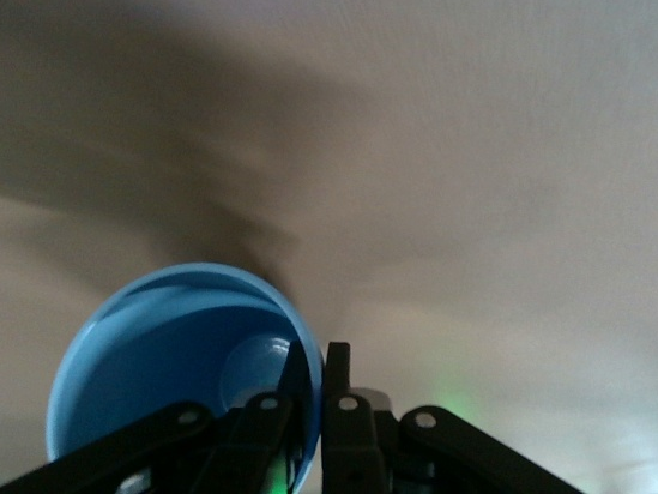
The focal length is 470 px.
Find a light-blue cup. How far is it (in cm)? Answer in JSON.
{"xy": [199, 332], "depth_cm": 17.4}
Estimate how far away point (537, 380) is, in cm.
31.4
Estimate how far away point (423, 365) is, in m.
0.28
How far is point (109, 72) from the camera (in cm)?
11.5
